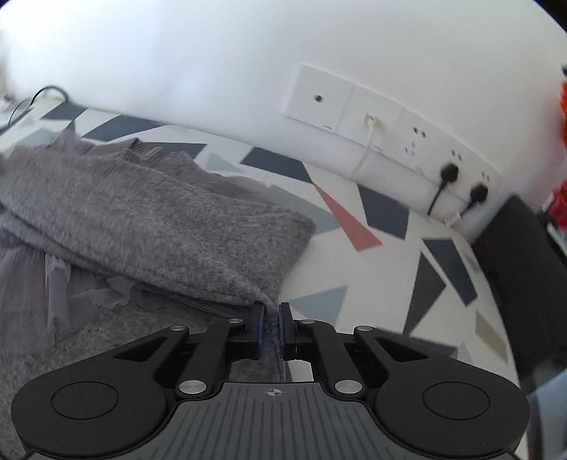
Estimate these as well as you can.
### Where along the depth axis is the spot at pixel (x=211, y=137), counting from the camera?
The spot at pixel (x=211, y=137) sits about 39.4 cm away.

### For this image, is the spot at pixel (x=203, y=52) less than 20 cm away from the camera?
No

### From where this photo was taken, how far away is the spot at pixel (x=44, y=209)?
It's roughly 16.8 cm from the lens.

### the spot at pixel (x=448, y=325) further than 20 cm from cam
Yes

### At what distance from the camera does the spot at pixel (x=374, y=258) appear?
Roughly 28.9 cm from the viewpoint.

